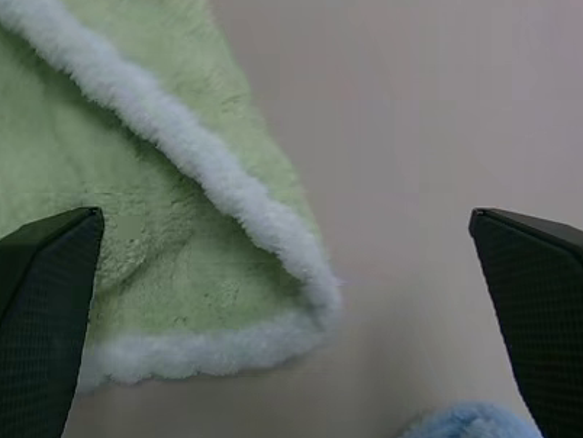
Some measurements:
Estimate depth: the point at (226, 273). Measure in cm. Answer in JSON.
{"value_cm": 11.1}
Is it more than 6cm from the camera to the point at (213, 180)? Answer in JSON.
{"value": true}
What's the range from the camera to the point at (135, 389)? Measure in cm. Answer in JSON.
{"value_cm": 11.2}
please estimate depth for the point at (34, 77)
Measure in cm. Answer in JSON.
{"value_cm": 9.3}
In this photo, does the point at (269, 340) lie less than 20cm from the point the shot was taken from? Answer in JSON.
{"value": true}
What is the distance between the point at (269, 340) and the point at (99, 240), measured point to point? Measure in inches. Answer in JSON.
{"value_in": 1.7}
